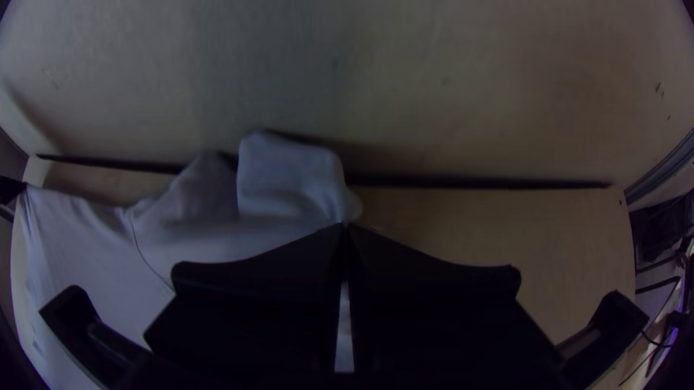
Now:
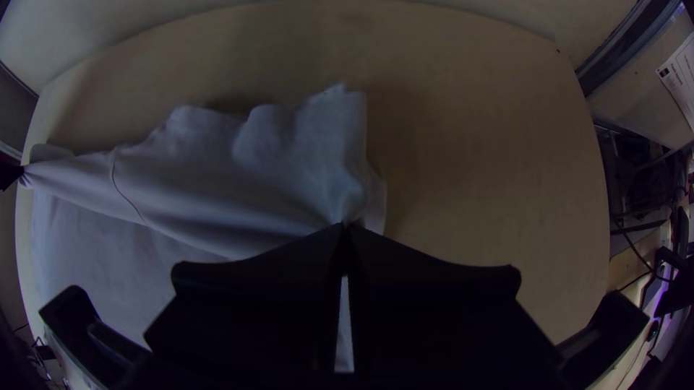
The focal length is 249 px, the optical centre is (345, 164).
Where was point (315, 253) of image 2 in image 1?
on the gripper
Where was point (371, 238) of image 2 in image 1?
on the gripper
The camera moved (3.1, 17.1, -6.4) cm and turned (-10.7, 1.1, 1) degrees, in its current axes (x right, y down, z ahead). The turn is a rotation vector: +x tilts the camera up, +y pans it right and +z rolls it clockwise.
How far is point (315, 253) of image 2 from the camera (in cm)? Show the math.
Same point in image 1: it moves with the camera, so can't triangulate
Depth ~ 6.4 cm
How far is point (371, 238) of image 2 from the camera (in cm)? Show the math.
Same point in image 1: it moves with the camera, so can't triangulate
Depth ~ 8.0 cm
